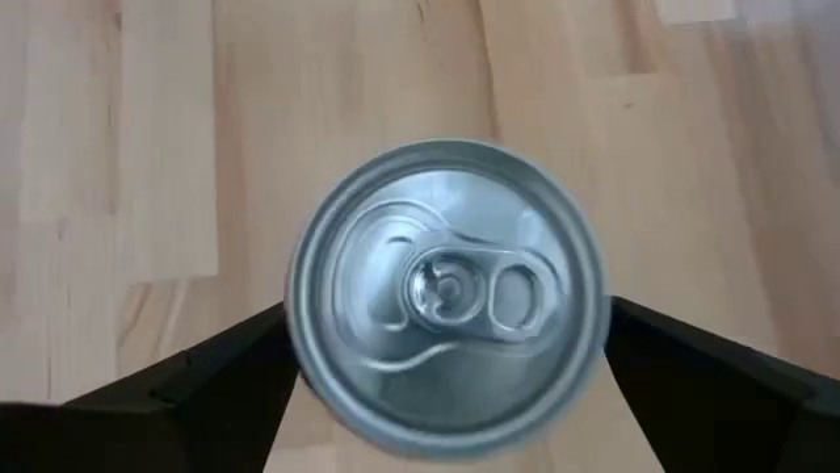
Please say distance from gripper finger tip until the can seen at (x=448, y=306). The distance from the fingertips to the can seen at (x=448, y=306) is 1.9 cm.
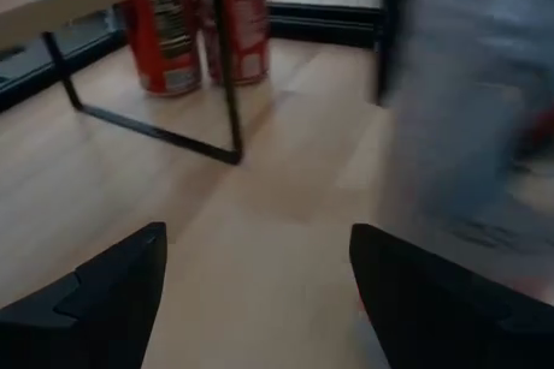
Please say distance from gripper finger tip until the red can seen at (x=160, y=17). The distance from the fingertips to the red can seen at (x=160, y=17) is 27.6 cm.
